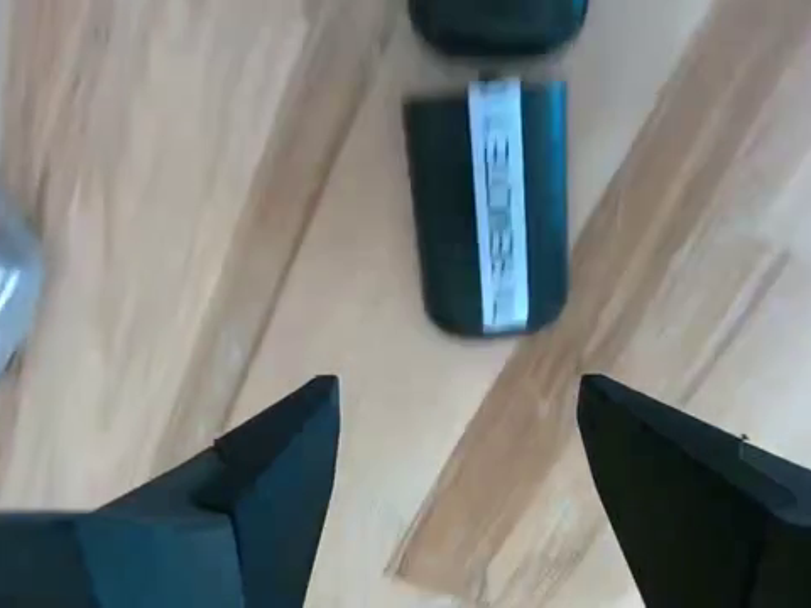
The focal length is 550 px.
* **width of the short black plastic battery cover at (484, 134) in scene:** 0.039 meters.
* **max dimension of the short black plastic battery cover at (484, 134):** 0.064 meters.
